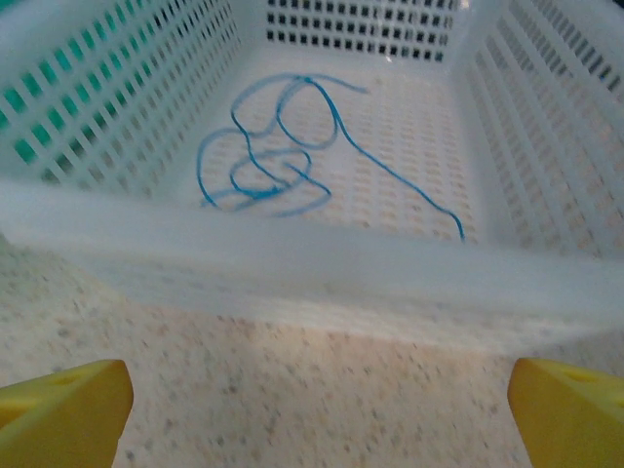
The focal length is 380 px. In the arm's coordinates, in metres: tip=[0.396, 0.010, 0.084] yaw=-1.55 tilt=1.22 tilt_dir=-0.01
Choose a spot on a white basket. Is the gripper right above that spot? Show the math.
White basket: pixel (292, 258)
Going straight down, the gripper lands at: (302, 458)
Offset right in the image ≈ -0.009 m
Offset up in the image ≈ 0.011 m
Image right, in the arm's axes = (cos(yaw), sin(yaw)) = (cos(-1.55), sin(-1.55)) = (0.021, -1.000)
Image up, in the arm's axes = (-sin(yaw), cos(yaw)) = (1.000, 0.021)
Move = offset right · image right + offset up · image up = -0.009 · (0.021, -1.000) + 0.011 · (1.000, 0.021) = (0.011, 0.009) m
Goal = tip + move = (0.396, 0.010) + (0.011, 0.009) = (0.407, 0.019) m
Distance to move = √(0.011² + 0.009²) = 0.014 m
Lined up (within 0.02 m)? 0.014 < 0.02, so yes
